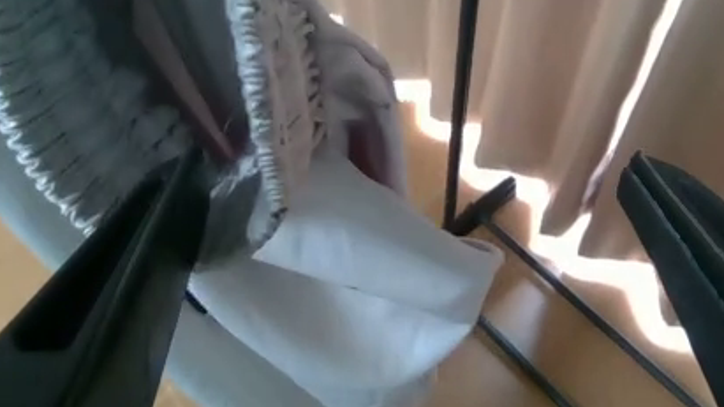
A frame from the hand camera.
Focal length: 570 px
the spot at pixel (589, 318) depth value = 101 cm
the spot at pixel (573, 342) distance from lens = 100 cm
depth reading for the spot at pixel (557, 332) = 102 cm
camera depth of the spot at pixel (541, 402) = 96 cm
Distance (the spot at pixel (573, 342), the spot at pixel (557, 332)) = 3 cm
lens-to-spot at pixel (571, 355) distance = 99 cm
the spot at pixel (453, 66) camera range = 102 cm
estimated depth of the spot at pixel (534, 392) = 97 cm
